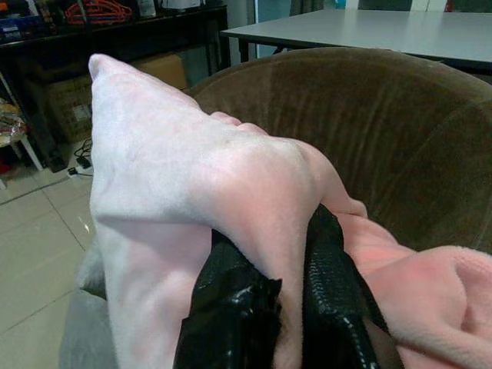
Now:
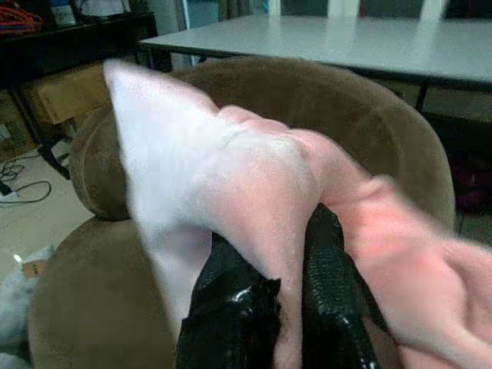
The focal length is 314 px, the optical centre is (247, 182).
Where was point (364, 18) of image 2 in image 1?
[452, 13]
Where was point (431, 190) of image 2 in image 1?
out of view
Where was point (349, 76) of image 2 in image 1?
[443, 68]
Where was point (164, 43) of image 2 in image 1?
[244, 33]
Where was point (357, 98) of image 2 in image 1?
[453, 90]
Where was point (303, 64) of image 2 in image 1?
[391, 55]
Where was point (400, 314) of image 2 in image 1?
on the gripper
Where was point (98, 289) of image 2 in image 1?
hidden
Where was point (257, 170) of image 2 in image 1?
moved
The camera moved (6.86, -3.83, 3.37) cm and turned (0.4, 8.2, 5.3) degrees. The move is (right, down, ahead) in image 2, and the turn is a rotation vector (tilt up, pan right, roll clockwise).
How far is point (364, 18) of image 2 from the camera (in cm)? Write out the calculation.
Match in image 1: (452, 13)
Lens distortion: small
Without the rotation = (452, 13) rotated by (-0.4, -8.2, -5.3) degrees = (378, 13)
Disparity in x = 378 - 364 = 14 px
Pixels from centre = 378 - 247 = 131 px
Depth = (focal length · move right - pixels from centre · move ahead) / disparity = (314 · 6.86 - 131 · 3.37) / 14 = (2154.04 - 441.47) / 14 = 1712.57 / 14 = 122.3 cm
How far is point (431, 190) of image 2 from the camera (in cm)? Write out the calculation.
Match in image 1: out of view, so can't triangulate
Estimated depth ≈ 44.0 cm
